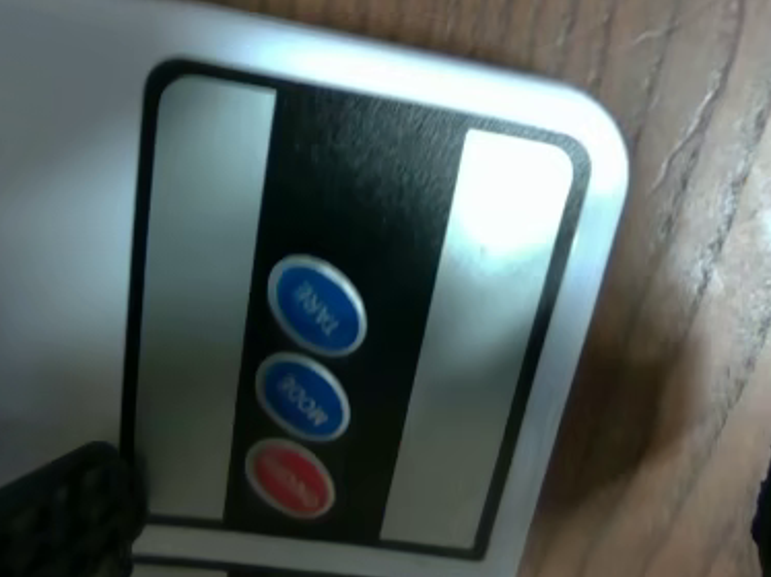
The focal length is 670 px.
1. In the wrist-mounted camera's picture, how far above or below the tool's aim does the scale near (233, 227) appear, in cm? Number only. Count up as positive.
3.8
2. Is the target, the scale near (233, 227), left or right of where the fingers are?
left
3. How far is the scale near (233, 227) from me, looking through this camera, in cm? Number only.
8.5
